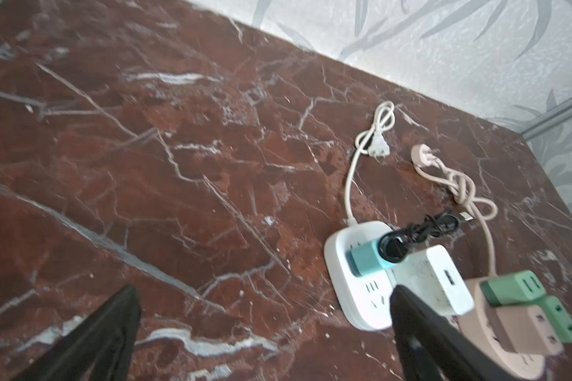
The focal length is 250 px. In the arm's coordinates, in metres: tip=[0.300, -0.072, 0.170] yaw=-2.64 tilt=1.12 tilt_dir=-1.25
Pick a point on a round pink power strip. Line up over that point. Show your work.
Round pink power strip: pixel (514, 361)
Going straight down, the gripper lands at: (204, 330)
Error right in the image: about 0.352 m
Error up in the image: about -0.028 m
Image right, in the arm's axes = (cos(yaw), sin(yaw)) = (cos(-2.64), sin(-2.64)) = (-0.877, -0.481)
Image up, in the arm's axes = (-sin(yaw), cos(yaw)) = (0.481, -0.877)
Move = error right * image right + error up * image up = 0.352 * (-0.877, -0.481) + (-0.028) * (0.481, -0.877) = (-0.322, -0.145) m
New position = tip + move = (0.300, -0.072) + (-0.322, -0.145) = (-0.022, -0.217) m
Length of the move = sqrt((-0.322)^2 + (-0.145)^2) = 0.353 m
Lined up before the move (within 0.02 m)? 0.353 >= 0.02, so no
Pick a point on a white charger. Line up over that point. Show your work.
White charger: pixel (430, 281)
Going straight down, the gripper lands at: (204, 330)
Error right in the image: about 0.196 m
Error up in the image: about 0.034 m
Image right, in the arm's axes = (cos(yaw), sin(yaw)) = (cos(-2.64), sin(-2.64)) = (-0.877, -0.481)
Image up, in the arm's axes = (-sin(yaw), cos(yaw)) = (0.481, -0.877)
Move = error right * image right + error up * image up = 0.196 * (-0.877, -0.481) + 0.034 * (0.481, -0.877) = (-0.156, -0.124) m
New position = tip + move = (0.300, -0.072) + (-0.156, -0.124) = (0.144, -0.196) m
Length of the move = sqrt((-0.156)^2 + (-0.124)^2) = 0.199 m
Lined up before the move (within 0.02 m)? 0.199 >= 0.02, so no
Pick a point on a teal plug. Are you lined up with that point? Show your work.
Teal plug: pixel (367, 257)
Going straight down, the gripper lands at: (204, 330)
Error right in the image: about 0.141 m
Error up in the image: about 0.054 m
Image right, in the arm's axes = (cos(yaw), sin(yaw)) = (cos(-2.64), sin(-2.64)) = (-0.877, -0.481)
Image up, in the arm's axes = (-sin(yaw), cos(yaw)) = (0.481, -0.877)
Move = error right * image right + error up * image up = 0.141 * (-0.877, -0.481) + 0.054 * (0.481, -0.877) = (-0.098, -0.115) m
New position = tip + move = (0.300, -0.072) + (-0.098, -0.115) = (0.202, -0.187) m
Length of the move = sqrt((-0.098)^2 + (-0.115)^2) = 0.151 m
Lined up (within 0.02 m)? 0.151 >= 0.02, so no
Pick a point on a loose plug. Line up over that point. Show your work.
Loose plug: pixel (380, 150)
Going straight down, the gripper lands at: (204, 330)
Error right in the image: about 0.248 m
Error up in the image: about 0.232 m
Image right, in the arm's axes = (cos(yaw), sin(yaw)) = (cos(-2.64), sin(-2.64)) = (-0.877, -0.481)
Image up, in the arm's axes = (-sin(yaw), cos(yaw)) = (0.481, -0.877)
Move = error right * image right + error up * image up = 0.248 * (-0.877, -0.481) + 0.232 * (0.481, -0.877) = (-0.106, -0.323) m
New position = tip + move = (0.300, -0.072) + (-0.106, -0.323) = (0.194, -0.395) m
Length of the move = sqrt((-0.106)^2 + (-0.323)^2) = 0.340 m
Lined up before the move (within 0.02 m)? 0.340 >= 0.02, so no
